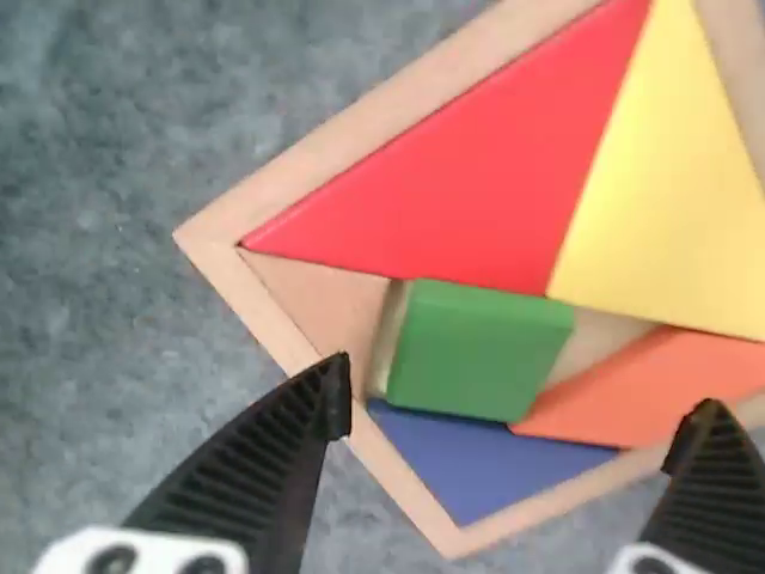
Question: Is it wrong to say that the yellow triangle at x=665, y=244 sits left of the red triangle at x=466, y=200 from the camera's point of view?
Answer: yes

Question: Should I advise someone starting from the green square to search to the right in the image for the yellow triangle at x=665, y=244?
Answer: yes

